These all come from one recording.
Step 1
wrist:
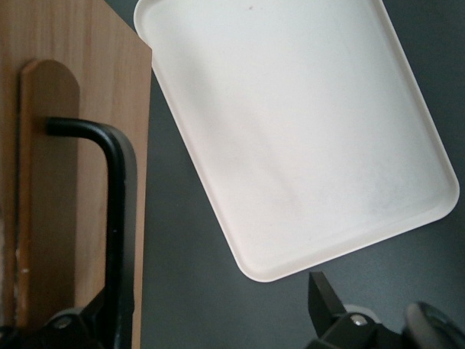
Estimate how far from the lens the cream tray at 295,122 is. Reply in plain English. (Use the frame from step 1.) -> 34.8 cm, roughly.
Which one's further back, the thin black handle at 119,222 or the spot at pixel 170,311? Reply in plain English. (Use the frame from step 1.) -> Probably the spot at pixel 170,311.
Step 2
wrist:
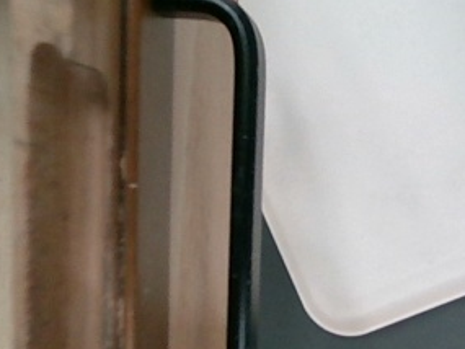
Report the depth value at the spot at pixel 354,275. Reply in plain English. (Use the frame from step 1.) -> About 35.1 cm.
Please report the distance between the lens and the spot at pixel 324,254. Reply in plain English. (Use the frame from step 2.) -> Its depth is about 43.8 cm.
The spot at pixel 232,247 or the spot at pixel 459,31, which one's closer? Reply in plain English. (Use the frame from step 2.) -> The spot at pixel 232,247, by the look of it.
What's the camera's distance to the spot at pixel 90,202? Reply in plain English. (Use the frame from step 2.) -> 16.8 cm from the camera.
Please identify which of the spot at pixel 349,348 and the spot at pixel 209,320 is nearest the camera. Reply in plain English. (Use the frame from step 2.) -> The spot at pixel 209,320 is the nearer one.
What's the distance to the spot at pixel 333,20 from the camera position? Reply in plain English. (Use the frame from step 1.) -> Roughly 33.3 cm from the viewpoint.
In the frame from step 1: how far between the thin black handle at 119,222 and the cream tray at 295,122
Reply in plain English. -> Just about 27.5 cm.
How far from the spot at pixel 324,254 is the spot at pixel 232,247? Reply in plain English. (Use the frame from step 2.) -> Best guess: 27.5 cm.
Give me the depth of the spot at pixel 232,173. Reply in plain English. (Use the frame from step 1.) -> Its depth is about 36.3 cm.
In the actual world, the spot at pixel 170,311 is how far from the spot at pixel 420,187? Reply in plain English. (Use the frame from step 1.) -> It's about 34.8 cm.
